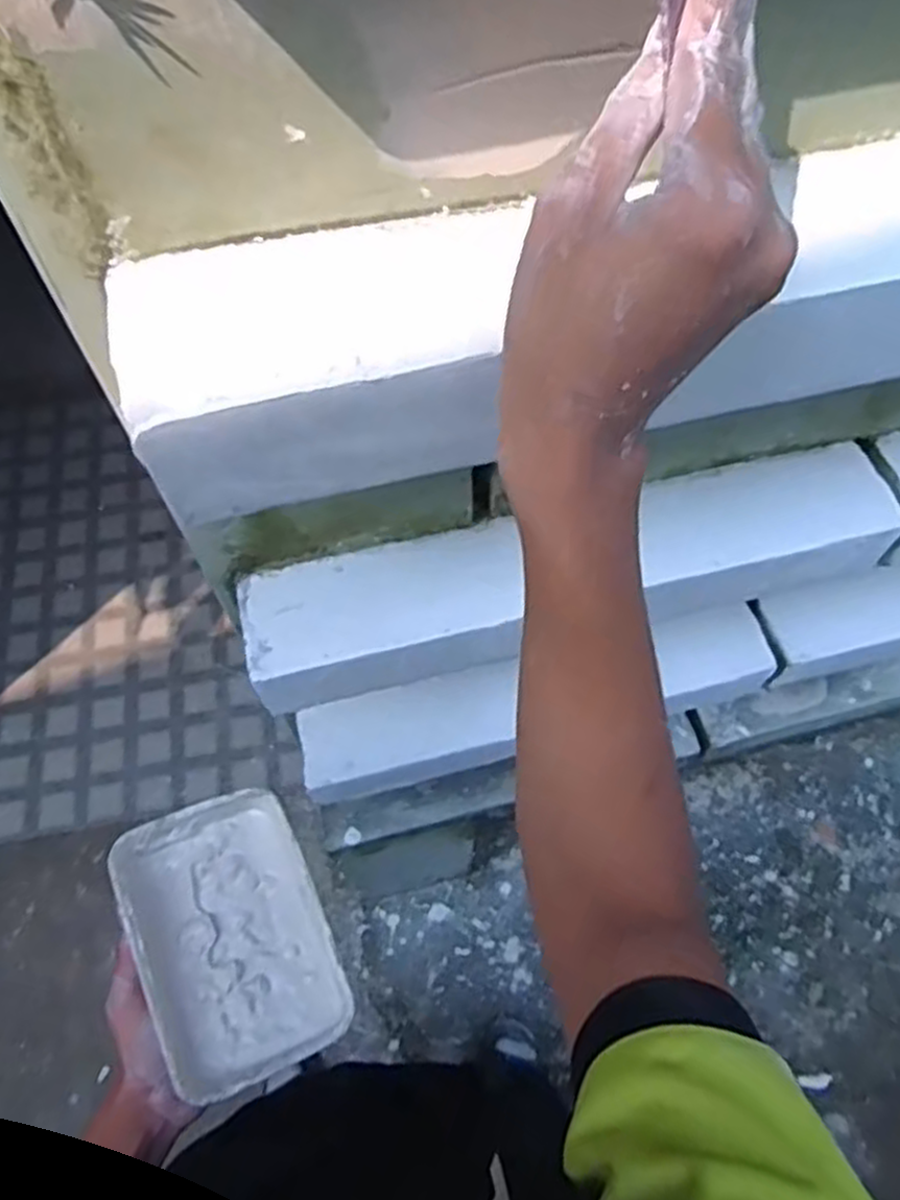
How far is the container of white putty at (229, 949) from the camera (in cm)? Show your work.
Edges: (183, 809), (273, 1077)
Actual span: about 18.3 cm
Span in pixels = sqrt((273 - 183)^2 + (1077 - 809)^2) = 283 px
Focal length: about 790 px
Depth = focal length * actual span / span in pixels = 790 * 18.3 / 283 = 51.1 cm
